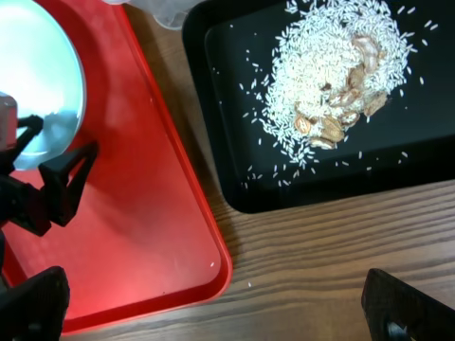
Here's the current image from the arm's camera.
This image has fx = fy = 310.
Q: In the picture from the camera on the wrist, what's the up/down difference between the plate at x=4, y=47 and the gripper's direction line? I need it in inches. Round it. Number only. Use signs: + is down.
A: -2
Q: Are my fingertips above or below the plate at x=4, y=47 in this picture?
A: below
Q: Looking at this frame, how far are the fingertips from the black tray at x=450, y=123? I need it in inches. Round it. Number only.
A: 11
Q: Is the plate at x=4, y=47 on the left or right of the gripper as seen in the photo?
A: left
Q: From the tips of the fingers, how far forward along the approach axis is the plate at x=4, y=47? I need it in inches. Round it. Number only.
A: 11
